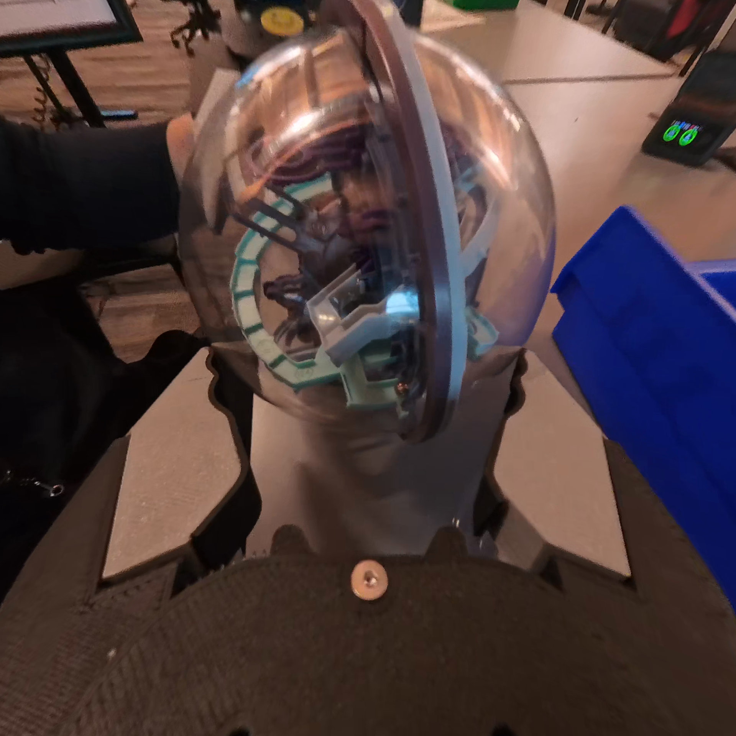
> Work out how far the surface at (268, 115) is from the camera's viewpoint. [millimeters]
83
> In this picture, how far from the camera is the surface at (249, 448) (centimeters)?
19.3
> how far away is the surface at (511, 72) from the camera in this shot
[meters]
0.573
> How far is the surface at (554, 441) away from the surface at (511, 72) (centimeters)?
78.1
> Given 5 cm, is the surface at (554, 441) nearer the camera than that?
no
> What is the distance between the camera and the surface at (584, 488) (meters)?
0.069
